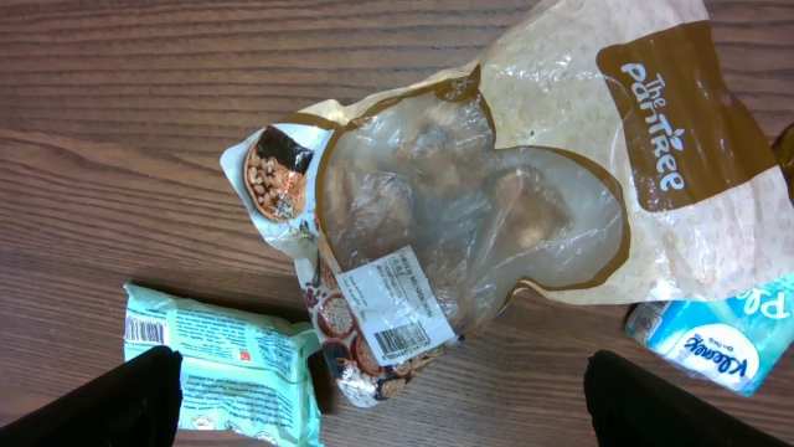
Seen from the wrist camera, the teal packet near x=246, y=349 is offset from the fingertips by 76 millimetres to the left.
The fingertips would come level with the teal packet near x=246, y=349 after a forward move of 88 millimetres.
